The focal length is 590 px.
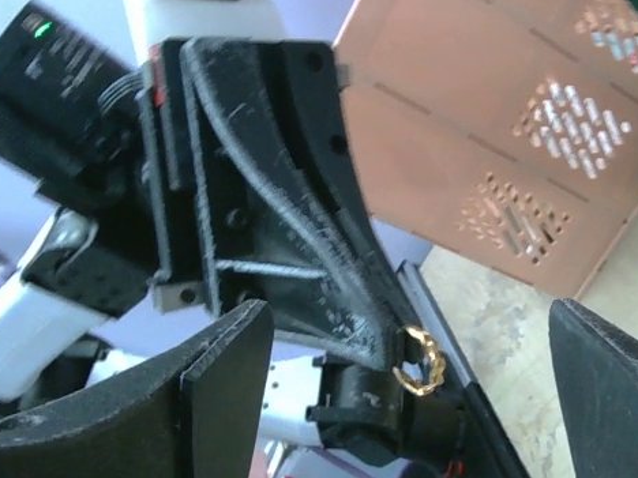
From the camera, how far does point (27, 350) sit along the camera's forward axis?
17.06 inches

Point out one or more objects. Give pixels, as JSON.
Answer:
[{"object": "small gold ring", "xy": [419, 360]}]

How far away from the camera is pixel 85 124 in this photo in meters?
0.269

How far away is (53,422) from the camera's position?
0.078 metres

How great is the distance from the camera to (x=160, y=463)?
0.291 feet

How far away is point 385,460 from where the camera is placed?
49.9cm

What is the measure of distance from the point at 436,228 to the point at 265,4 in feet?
0.771

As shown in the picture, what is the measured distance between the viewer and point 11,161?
27.4 centimetres

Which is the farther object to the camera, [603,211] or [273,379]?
[273,379]

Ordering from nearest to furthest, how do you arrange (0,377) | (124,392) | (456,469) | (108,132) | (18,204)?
(124,392)
(108,132)
(0,377)
(456,469)
(18,204)

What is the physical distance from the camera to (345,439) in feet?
1.567

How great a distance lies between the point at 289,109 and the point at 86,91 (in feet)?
0.338

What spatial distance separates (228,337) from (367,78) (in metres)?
0.290

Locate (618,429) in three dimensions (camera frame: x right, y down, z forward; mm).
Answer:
(50, 32, 93)

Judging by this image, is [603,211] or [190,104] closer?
[190,104]

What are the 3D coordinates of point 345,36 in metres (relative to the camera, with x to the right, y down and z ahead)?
(0.017, -0.124, 0.365)

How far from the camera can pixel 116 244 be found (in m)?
0.316

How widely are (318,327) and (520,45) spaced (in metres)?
0.278
